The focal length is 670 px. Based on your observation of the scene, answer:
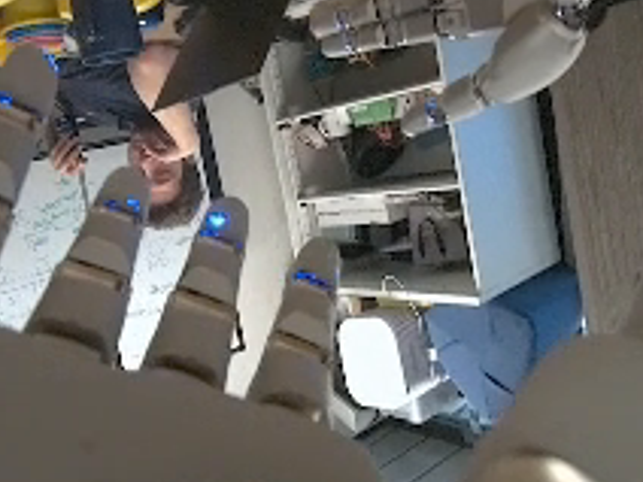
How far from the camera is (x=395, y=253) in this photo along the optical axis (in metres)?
2.331

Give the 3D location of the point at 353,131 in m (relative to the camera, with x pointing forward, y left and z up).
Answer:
(2.315, -0.109, 0.352)

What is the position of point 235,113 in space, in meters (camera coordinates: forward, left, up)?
(2.418, 0.315, 0.431)

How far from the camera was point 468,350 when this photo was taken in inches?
78.69

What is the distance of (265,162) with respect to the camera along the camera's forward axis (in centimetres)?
247.0

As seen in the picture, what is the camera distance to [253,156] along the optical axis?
2458 mm

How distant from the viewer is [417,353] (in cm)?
209.4

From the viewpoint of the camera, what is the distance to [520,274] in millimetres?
1988

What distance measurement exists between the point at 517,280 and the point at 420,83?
24.00 inches

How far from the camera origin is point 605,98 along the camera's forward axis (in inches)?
48.50

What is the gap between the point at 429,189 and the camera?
2099mm

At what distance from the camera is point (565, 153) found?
1235mm

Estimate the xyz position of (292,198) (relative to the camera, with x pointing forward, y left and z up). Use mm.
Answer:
(2461, 107, 147)

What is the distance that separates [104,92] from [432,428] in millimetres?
1857
